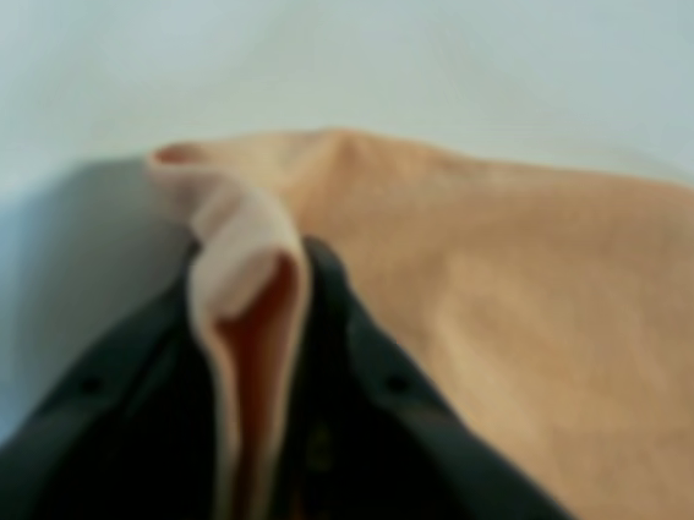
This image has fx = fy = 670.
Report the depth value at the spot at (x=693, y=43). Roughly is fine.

19 cm

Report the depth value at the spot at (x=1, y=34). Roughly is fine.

13 cm

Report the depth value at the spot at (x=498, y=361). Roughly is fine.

15 cm

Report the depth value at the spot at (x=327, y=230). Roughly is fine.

14 cm

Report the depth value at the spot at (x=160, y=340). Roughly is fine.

9 cm

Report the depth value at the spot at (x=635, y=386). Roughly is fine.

16 cm

